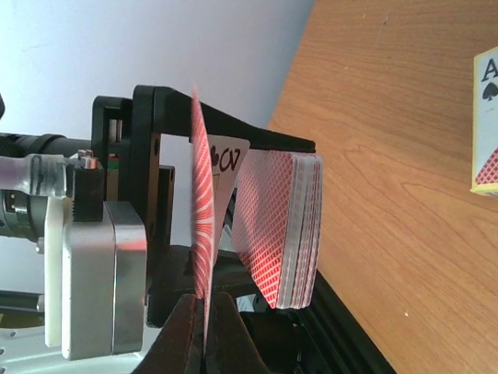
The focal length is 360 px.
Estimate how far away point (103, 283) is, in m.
0.10
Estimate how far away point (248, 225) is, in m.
0.19
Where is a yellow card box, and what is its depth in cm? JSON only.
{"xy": [484, 168], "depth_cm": 21.4}
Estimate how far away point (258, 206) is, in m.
0.17
